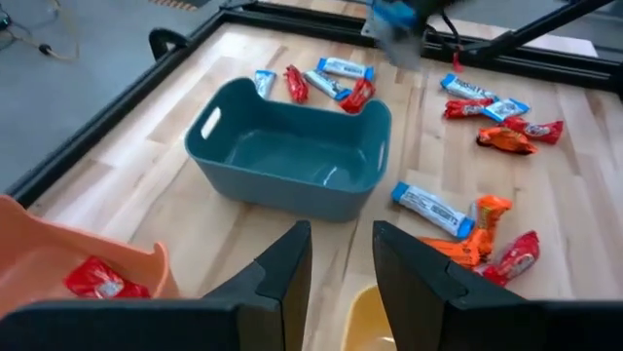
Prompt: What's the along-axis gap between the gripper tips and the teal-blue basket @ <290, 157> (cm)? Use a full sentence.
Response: Counting only the direction the gripper points, the teal-blue basket @ <290, 157> is ahead of the jaw tips by 29.5 cm.

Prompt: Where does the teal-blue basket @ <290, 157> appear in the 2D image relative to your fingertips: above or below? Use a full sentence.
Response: In the 2D image, the teal-blue basket @ <290, 157> is above the fingertips.

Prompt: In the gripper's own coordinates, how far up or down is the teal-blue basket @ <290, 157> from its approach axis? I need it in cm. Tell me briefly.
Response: It's 5.8 cm down.

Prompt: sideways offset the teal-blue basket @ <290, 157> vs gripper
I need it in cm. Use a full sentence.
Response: The side-to-side move that centers the gripper on the teal-blue basket @ <290, 157> is 4.2 cm to the left.

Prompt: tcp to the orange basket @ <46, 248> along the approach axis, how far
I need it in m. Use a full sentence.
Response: Only counting the approach direction, the orange basket @ <46, 248> is forward of the fingertip plane by 0.168 m.

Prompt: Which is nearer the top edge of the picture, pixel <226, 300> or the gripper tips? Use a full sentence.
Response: The gripper tips are nearer the top of the picture than pixel <226, 300>.

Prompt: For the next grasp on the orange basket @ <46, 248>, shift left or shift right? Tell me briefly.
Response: Measured against the claw, the orange basket @ <46, 248> lies left.

